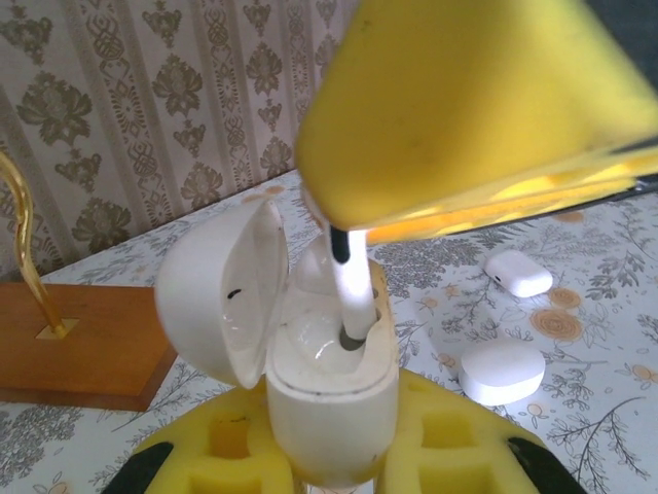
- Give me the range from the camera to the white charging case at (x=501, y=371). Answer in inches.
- 10.5 inches from the camera.
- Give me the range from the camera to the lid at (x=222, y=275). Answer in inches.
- 2.2 inches from the camera.
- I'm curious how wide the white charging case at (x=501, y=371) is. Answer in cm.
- It's about 5.8 centimetres across.
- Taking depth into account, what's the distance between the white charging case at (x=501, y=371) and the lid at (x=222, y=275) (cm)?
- About 26.0 centimetres, straight-line.
